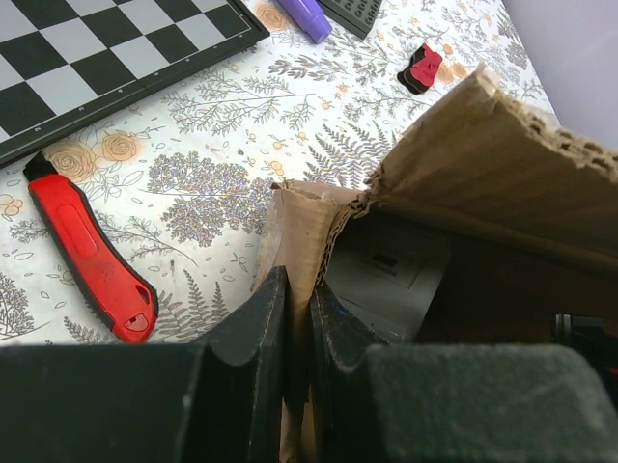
Relative to the camera, pixel (175, 16) sits at a depth of 360mm.
Along the camera's viewing axis, pixel (358, 142) is 432mm out.
Going straight from pixel (175, 16) to pixel (487, 127) covers 364mm.
Measured from the camera, the farther of pixel (296, 229) and pixel (273, 157) is pixel (273, 157).
The vector from pixel (358, 142) to pixel (98, 36) has a length of 271mm.
